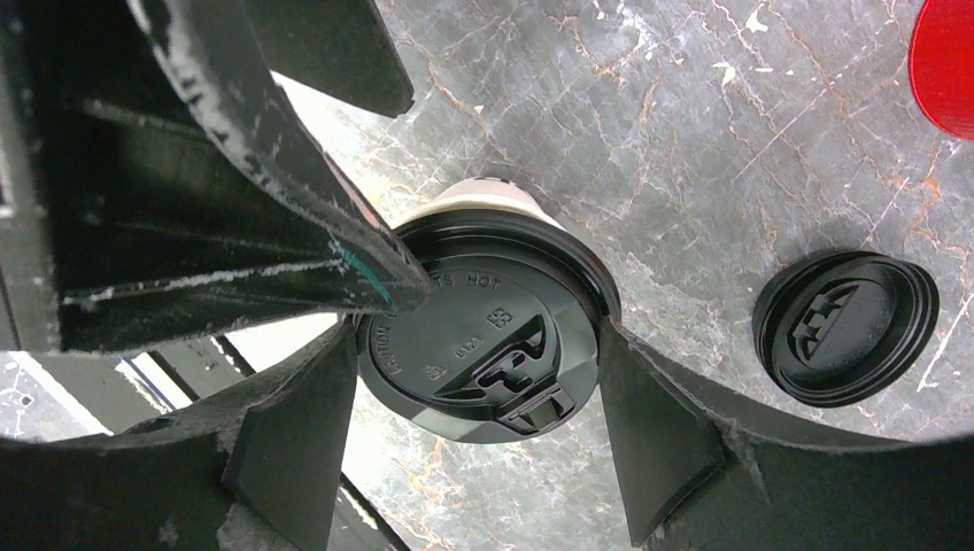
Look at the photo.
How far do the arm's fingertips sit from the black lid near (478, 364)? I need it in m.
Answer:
About 0.015 m straight-line.
